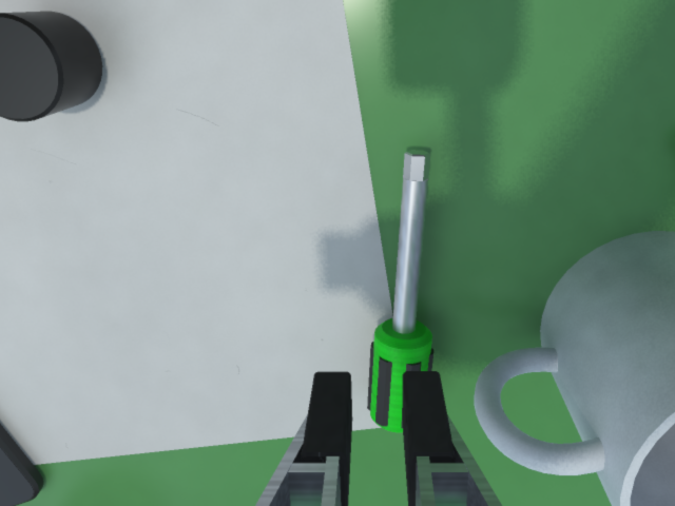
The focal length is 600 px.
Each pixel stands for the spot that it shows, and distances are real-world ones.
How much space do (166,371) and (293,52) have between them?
0.160 metres

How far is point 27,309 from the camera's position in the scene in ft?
0.916

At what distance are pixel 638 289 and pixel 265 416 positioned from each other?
179 millimetres

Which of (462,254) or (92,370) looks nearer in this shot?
(462,254)

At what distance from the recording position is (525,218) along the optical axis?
246 mm

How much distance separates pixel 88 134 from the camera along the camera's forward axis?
0.245m

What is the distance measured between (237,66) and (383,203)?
0.079m

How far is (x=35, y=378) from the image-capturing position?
0.966ft

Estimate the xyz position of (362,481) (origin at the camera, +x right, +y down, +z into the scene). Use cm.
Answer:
(1.3, 11.8, 30.8)

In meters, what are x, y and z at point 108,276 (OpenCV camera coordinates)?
(-0.102, 0.011, 0.270)

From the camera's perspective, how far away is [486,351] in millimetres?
273

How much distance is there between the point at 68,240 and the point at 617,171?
23.3cm

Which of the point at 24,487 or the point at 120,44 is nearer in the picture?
the point at 120,44

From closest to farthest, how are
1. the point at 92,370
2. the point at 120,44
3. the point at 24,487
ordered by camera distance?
the point at 120,44
the point at 92,370
the point at 24,487

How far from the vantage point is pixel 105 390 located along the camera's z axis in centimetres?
29.5

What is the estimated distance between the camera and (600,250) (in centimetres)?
24.6

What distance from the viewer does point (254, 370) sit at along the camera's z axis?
28.4 centimetres
